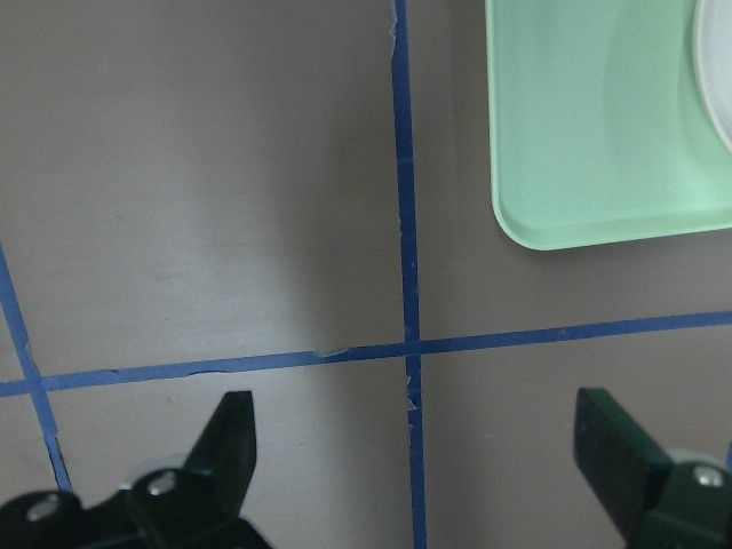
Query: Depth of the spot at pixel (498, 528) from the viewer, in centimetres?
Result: Approx. 40.3 centimetres.
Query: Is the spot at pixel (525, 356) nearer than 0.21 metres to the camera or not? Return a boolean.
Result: False
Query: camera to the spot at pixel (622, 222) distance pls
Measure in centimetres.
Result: Approx. 33.3 centimetres.
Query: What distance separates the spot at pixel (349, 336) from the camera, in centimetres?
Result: Approx. 34.3 centimetres.
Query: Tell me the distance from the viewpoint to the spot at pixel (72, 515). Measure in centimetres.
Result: Approx. 9.3 centimetres.
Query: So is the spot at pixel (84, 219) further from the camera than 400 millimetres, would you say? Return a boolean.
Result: False
